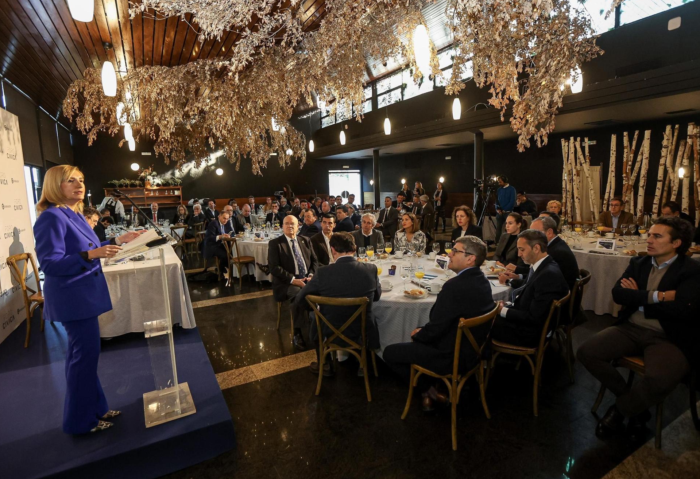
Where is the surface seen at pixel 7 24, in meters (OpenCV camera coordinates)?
(-3.56, -2.24, 3.87)

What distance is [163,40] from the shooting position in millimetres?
4561

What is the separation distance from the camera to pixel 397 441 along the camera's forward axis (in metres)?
2.47

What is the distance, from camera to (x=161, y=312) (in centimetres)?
410

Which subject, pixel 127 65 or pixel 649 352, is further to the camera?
pixel 127 65

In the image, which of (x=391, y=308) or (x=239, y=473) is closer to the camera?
(x=239, y=473)

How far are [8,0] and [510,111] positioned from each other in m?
9.20

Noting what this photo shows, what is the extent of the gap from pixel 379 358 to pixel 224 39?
410 centimetres

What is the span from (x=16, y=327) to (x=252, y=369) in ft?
10.3

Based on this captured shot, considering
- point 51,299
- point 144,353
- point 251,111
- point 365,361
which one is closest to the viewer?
point 51,299

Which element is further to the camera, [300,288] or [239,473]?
[300,288]

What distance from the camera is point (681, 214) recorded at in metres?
5.72

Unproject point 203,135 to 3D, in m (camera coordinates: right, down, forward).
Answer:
(-2.87, -2.03, 7.29)

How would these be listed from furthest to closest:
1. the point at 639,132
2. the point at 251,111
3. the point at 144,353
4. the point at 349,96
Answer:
the point at 639,132
the point at 251,111
the point at 349,96
the point at 144,353

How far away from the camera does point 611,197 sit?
27.7ft

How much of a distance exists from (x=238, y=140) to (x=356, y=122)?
446 inches

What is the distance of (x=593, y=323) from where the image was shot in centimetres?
436

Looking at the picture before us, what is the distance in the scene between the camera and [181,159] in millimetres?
7415

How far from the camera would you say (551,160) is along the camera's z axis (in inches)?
483

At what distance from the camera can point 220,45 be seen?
4804 millimetres

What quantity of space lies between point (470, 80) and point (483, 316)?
11.3 metres

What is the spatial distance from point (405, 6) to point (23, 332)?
5304mm

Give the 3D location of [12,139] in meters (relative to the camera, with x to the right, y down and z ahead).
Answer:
(-4.29, -1.28, 4.73)
